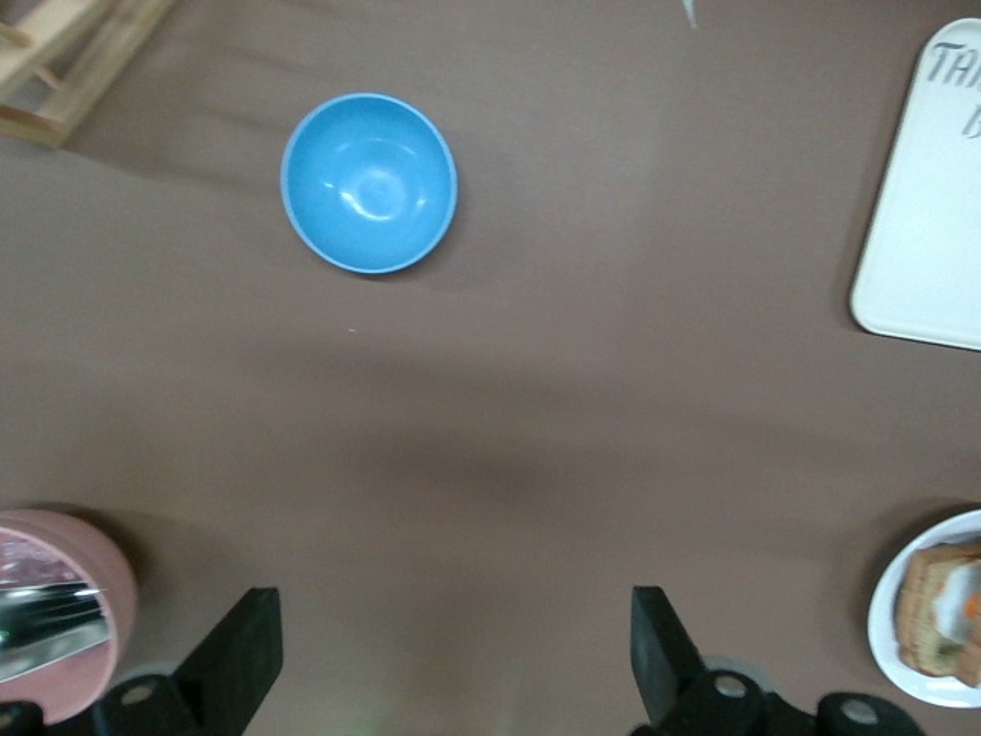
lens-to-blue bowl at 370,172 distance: 19 inches
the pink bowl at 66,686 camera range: 21 inches
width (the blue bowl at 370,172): 5 inches
